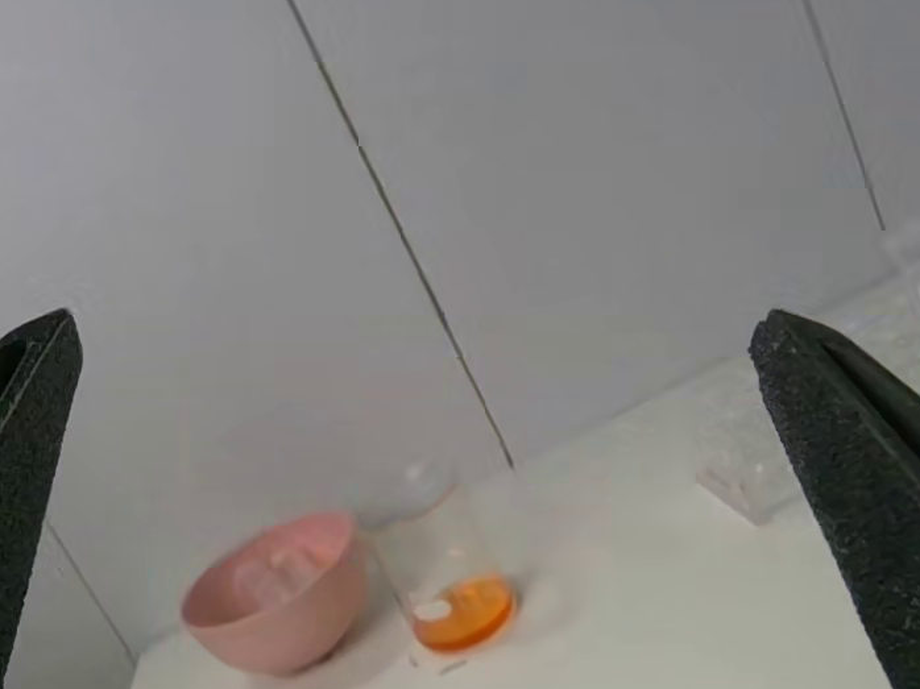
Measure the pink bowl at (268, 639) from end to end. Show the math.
Actual size ≈ 13.0 cm
Edge pixels: (207, 650), (361, 550)
Size in the image = √((361 − 207)² + (650 − 550)²) = 184 px
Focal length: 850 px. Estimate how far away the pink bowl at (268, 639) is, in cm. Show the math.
Distance from the camera = focal length × actual size / size in the image = 850 × 13.0 / 184 = 60.1 cm
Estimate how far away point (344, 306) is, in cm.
74.4
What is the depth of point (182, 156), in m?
0.705
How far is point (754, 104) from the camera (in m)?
0.726
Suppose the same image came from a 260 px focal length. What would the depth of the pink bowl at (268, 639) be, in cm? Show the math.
Distance from the camera = focal length × actual size / size in the image = 260 × 13.0 / 184 = 18.4 cm
